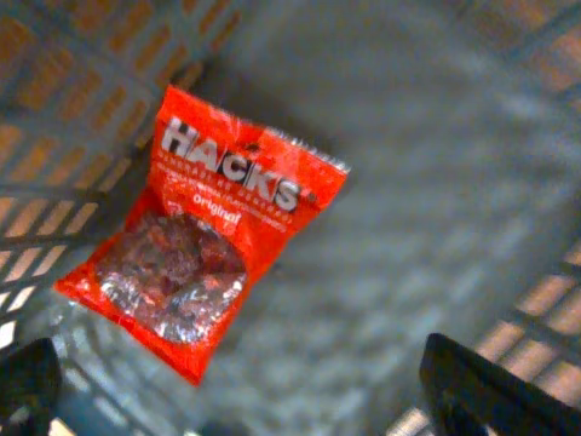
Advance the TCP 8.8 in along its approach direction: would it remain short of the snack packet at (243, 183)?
No
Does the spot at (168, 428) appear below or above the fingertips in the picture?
Below
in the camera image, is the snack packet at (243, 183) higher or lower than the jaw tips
Higher
